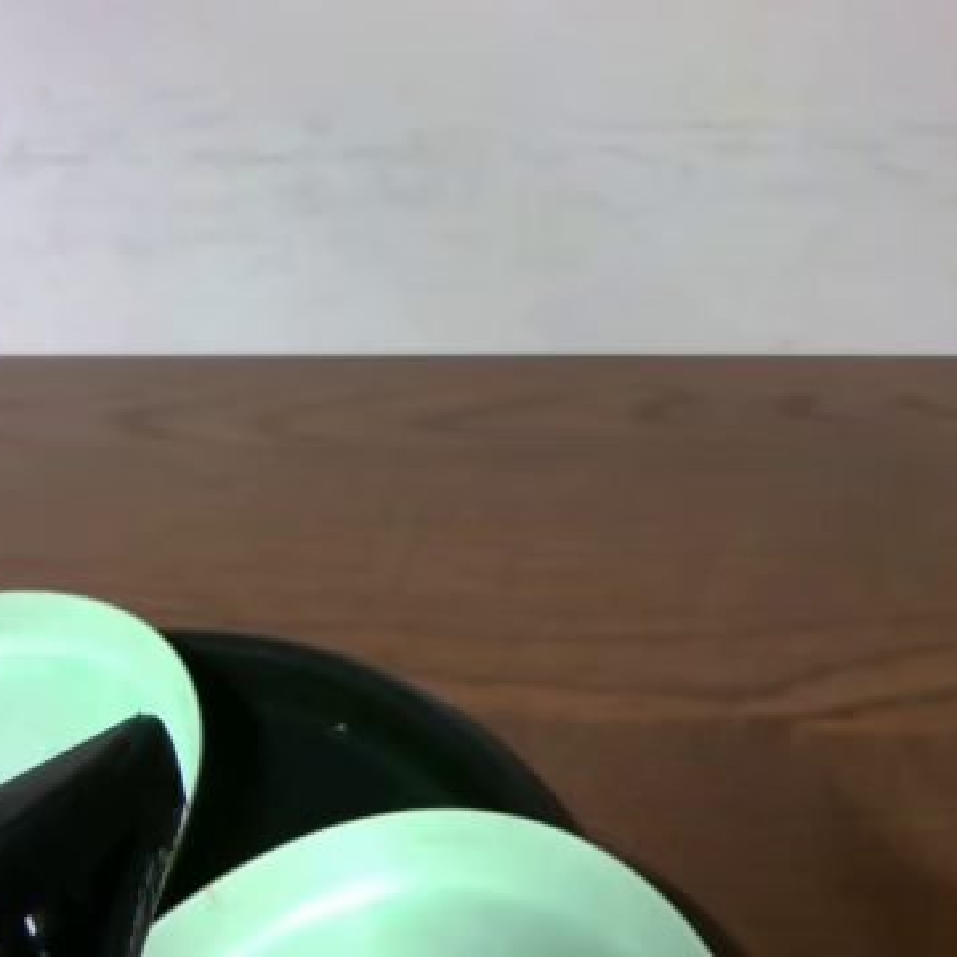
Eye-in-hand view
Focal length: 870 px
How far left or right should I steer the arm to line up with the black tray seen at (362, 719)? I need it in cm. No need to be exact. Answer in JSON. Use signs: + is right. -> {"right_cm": -8}
